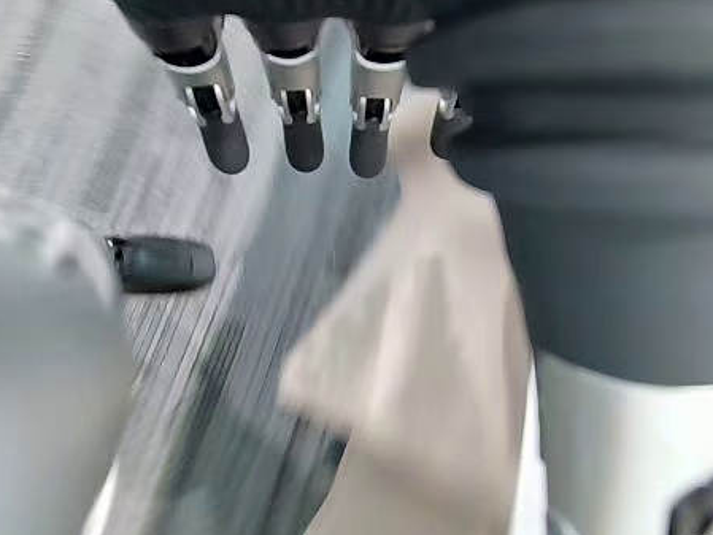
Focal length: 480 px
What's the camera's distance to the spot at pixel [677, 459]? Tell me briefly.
Looks like 2.6 in.
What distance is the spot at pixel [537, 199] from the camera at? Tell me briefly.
Depth: 2.4 in.
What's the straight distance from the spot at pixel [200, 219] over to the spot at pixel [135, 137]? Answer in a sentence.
I get 5.1 in.
